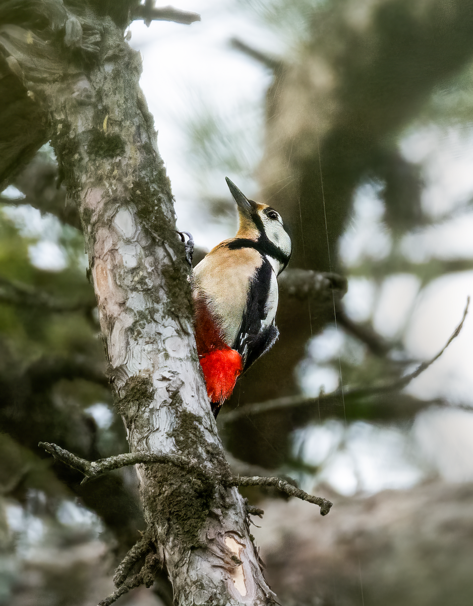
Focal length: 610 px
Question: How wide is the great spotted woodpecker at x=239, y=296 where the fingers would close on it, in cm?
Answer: about 7cm

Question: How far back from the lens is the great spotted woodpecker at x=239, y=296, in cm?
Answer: about 53cm

